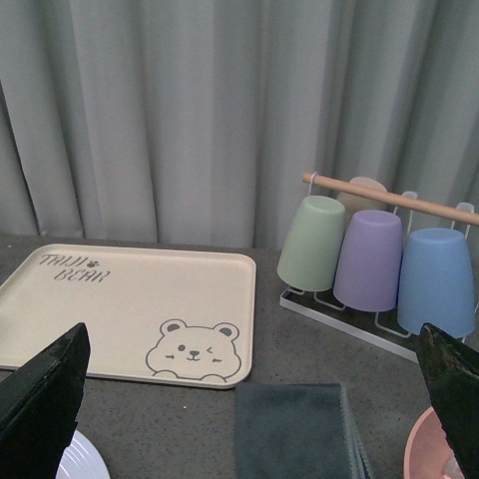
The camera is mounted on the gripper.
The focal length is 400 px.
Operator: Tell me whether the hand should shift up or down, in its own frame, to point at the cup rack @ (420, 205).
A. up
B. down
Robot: B
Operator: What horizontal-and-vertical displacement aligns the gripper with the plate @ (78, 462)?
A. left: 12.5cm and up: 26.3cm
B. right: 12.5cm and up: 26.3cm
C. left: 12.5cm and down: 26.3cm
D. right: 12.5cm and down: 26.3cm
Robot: C
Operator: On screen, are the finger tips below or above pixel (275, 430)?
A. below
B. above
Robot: B
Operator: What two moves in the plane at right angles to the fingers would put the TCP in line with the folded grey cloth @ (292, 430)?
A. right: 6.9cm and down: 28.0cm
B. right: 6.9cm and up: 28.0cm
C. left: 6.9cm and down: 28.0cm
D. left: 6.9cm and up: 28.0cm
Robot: A
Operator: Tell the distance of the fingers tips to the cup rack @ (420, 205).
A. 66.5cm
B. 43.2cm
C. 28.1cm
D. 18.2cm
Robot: B
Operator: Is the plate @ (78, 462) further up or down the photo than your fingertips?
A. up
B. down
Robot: B
